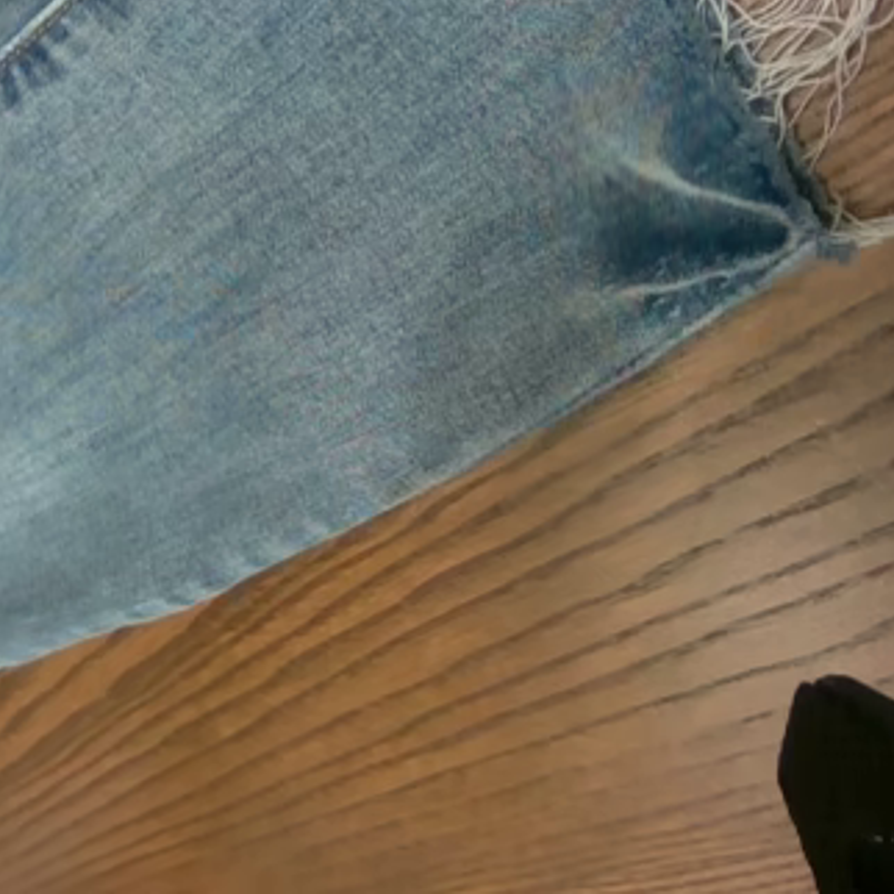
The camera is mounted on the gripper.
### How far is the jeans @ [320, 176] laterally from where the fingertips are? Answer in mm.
9 millimetres to the left.

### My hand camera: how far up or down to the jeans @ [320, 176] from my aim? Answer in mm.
34 millimetres up.

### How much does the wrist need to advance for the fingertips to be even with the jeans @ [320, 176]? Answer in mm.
Approx. 114 millimetres.

